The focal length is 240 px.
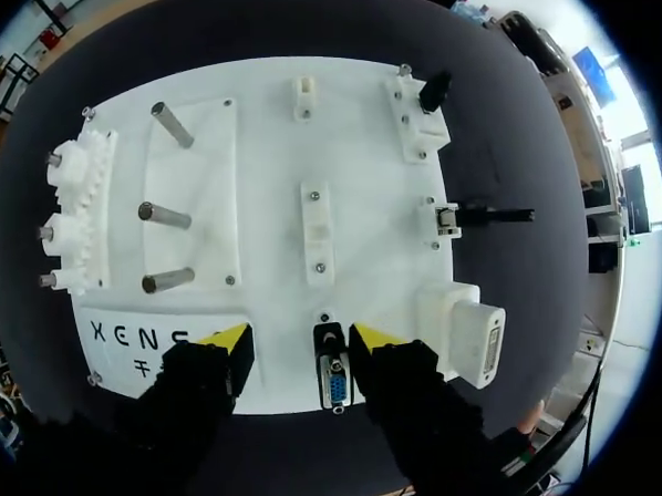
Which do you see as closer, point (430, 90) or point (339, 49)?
point (430, 90)

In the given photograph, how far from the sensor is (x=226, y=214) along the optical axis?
11.8 cm

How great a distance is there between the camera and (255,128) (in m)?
0.13

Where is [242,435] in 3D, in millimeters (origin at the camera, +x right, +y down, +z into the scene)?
(-63, 145, 127)

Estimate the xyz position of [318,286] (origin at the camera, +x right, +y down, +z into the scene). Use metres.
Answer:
(-0.007, 0.022, 0.132)

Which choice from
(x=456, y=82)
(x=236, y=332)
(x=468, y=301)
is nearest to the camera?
(x=236, y=332)

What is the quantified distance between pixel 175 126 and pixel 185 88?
0.07m

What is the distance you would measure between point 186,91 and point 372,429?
0.30 meters

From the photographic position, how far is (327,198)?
133 mm

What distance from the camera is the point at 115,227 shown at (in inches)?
4.17

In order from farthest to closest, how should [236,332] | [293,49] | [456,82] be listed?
[456,82] > [293,49] > [236,332]

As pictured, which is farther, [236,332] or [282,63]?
[282,63]

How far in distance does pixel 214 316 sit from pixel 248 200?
7.0cm

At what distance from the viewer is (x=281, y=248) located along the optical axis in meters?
0.13

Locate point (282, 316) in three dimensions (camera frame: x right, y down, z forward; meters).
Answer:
(-0.027, 0.039, 0.129)

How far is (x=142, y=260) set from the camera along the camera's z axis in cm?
11.0

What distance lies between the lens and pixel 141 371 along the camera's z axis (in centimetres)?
10.6

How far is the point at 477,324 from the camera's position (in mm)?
97

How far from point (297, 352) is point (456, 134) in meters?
0.21

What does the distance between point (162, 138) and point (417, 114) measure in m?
0.17

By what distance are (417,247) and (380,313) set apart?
49mm

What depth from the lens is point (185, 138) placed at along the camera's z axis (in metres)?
0.10

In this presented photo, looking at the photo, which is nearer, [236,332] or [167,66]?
[236,332]
